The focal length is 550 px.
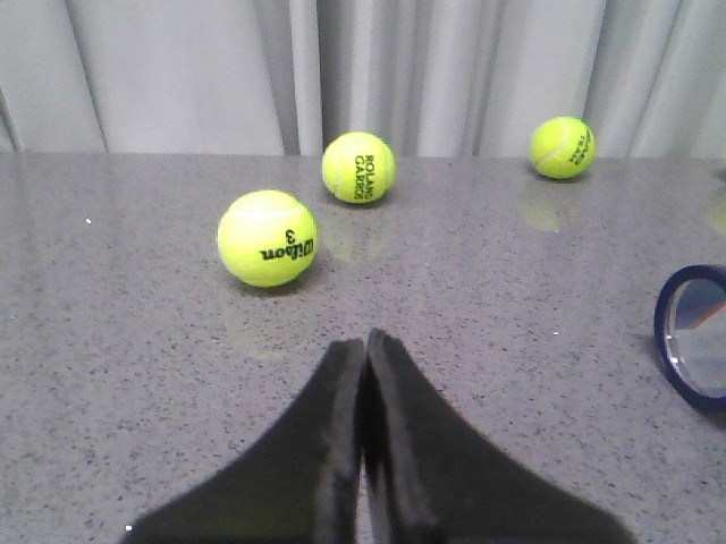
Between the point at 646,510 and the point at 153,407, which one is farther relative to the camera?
the point at 153,407

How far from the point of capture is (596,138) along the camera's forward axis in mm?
667

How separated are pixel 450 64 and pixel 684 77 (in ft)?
0.852

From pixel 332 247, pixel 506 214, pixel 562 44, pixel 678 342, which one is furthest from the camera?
pixel 562 44

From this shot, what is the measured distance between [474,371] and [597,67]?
454mm

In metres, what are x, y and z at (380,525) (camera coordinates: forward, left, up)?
(0.088, -0.003, -0.044)

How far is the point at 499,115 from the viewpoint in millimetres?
653

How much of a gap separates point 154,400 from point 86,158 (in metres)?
0.412

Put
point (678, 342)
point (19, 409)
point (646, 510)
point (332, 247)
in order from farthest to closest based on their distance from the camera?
point (332, 247), point (678, 342), point (19, 409), point (646, 510)

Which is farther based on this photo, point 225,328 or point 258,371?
point 225,328

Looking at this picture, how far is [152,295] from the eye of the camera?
0.382 metres

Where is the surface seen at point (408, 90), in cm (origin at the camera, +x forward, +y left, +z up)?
(63.9, -5.2, 18.0)

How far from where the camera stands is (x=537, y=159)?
23.04 inches

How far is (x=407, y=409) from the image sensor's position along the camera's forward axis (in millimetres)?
86

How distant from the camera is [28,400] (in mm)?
294

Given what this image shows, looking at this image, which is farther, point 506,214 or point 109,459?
point 506,214

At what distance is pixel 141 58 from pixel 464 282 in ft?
1.364

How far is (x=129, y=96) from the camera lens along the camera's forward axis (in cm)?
60.3

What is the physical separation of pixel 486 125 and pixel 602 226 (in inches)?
8.42

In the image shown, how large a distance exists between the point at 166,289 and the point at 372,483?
1.054 ft

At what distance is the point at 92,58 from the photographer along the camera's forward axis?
22.88 inches

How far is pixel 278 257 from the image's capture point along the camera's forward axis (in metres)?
0.361

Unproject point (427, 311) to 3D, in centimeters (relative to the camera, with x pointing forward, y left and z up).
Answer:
(37.5, -4.3, -4.3)
